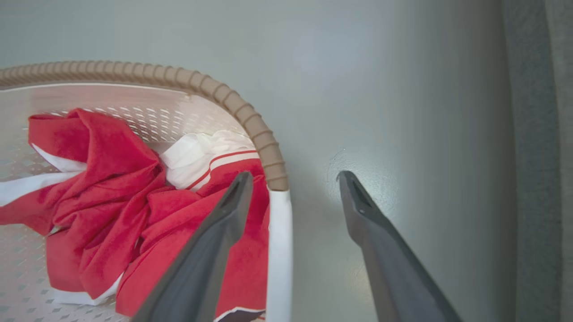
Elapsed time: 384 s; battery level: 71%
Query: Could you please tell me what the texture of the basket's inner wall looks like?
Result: The basket's inner wall is covered in a pattern of small perforations.
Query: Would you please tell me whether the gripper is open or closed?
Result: It is open.
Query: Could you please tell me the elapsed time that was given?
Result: The elapsed time given is 384 s.
Query: the darker grey panel at (532, 134) vs point (134, 243), which is further away
Result: point (134, 243)
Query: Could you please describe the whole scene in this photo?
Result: A pale basket with a wrapped brown rim sits on the left, holding crumpled red and white fabric. Two dark gripper fingers reach in from the bottom, near the basket's edge. The rest of the view is mostly a plain grey surface, with a darker grey strip along the right side.
